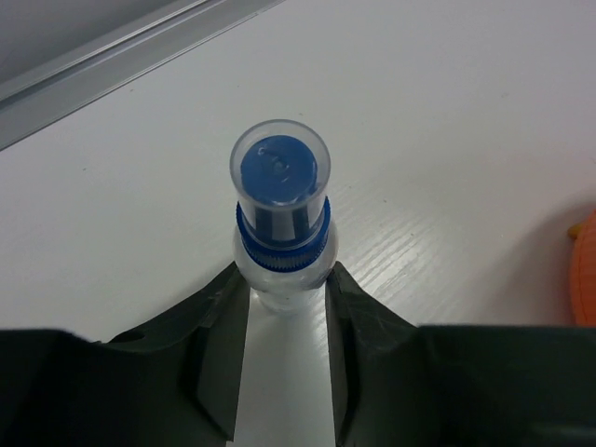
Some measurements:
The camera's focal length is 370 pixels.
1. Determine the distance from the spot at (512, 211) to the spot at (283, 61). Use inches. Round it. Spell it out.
six inches
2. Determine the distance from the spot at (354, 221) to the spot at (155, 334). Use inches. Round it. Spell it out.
five inches
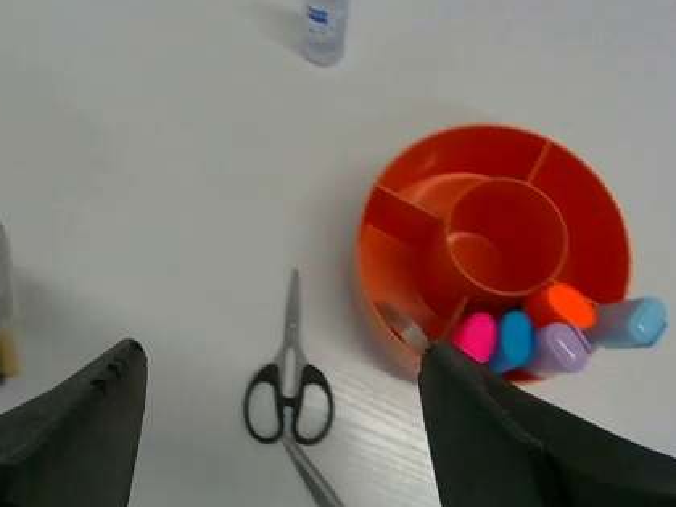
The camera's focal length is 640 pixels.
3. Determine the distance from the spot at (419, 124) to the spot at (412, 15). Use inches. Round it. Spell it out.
four inches
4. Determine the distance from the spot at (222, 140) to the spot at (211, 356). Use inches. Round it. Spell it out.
six inches
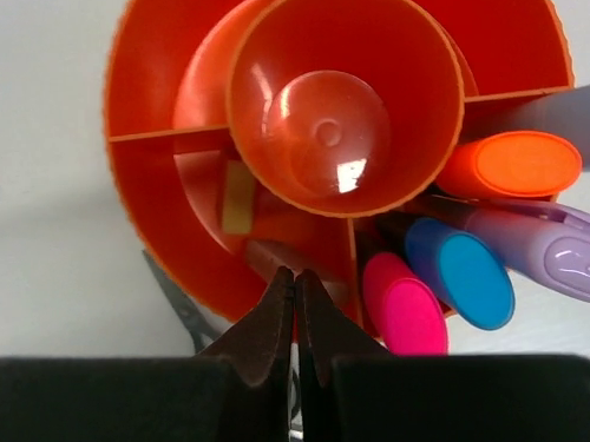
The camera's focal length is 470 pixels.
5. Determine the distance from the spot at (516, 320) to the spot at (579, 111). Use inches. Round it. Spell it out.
six inches
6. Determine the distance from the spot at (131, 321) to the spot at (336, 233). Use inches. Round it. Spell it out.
five inches
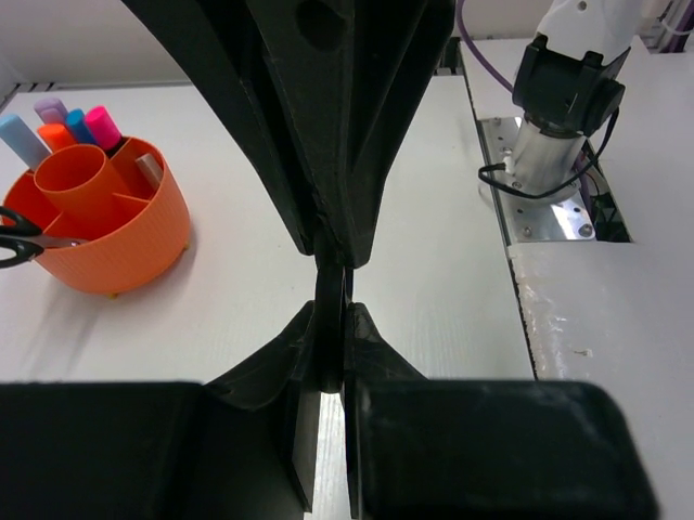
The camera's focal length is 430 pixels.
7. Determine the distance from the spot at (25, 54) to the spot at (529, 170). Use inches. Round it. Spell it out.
thirty-two inches
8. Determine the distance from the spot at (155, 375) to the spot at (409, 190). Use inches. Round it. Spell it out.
thirteen inches
